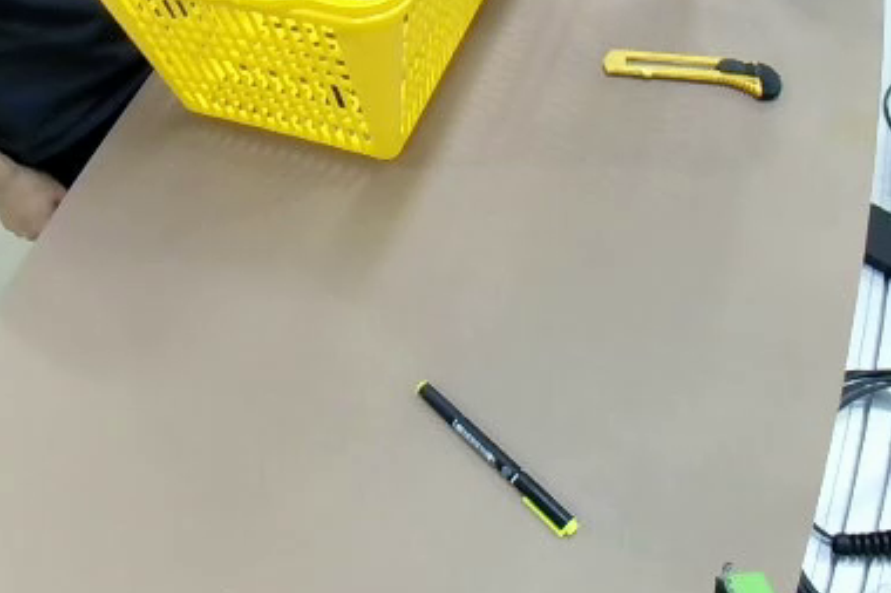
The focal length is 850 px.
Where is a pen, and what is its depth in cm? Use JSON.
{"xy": [533, 493], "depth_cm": 50.2}
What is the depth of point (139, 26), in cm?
52.7
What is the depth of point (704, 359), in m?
0.536
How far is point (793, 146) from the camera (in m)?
0.605
